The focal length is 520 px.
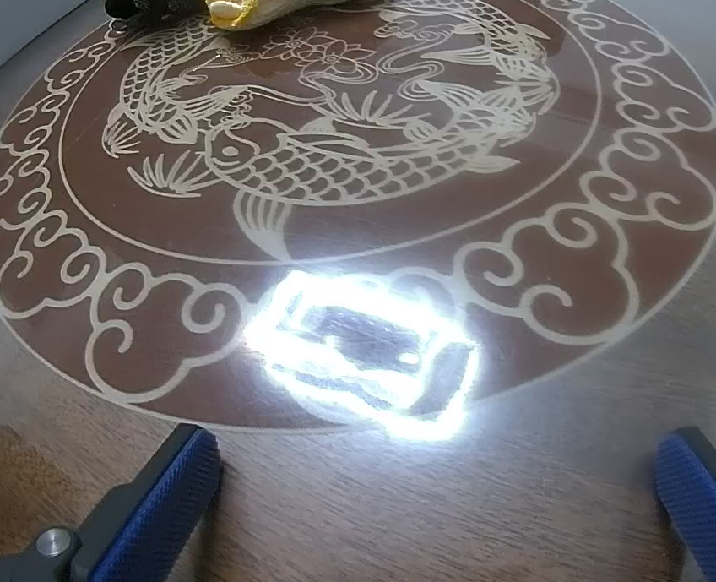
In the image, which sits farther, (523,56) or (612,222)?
(523,56)

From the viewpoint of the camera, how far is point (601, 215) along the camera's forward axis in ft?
0.508

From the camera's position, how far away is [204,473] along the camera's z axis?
0.113 m

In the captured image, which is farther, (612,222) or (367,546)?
(612,222)

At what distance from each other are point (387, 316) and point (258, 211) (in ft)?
0.200

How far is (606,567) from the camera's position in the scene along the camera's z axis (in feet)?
0.316

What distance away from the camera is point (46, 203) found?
7.63 inches

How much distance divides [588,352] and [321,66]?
0.171 m

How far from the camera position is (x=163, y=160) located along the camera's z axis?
0.644 feet

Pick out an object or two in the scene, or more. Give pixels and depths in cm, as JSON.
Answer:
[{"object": "bright lamp glare", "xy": [366, 356], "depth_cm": 13.7}, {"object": "round fish medallion", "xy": [341, 149], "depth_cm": 18.6}]

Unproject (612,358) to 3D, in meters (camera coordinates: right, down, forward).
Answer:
(0.067, 0.018, 0.126)

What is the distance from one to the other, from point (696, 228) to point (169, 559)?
178mm

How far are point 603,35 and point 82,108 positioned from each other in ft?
0.900

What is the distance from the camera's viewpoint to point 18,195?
20.2cm

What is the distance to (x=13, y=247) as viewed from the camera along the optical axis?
0.596 feet

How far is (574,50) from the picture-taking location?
0.705 ft

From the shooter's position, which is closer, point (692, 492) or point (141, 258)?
point (692, 492)

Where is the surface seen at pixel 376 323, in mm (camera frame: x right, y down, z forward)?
(5, 9, 142)
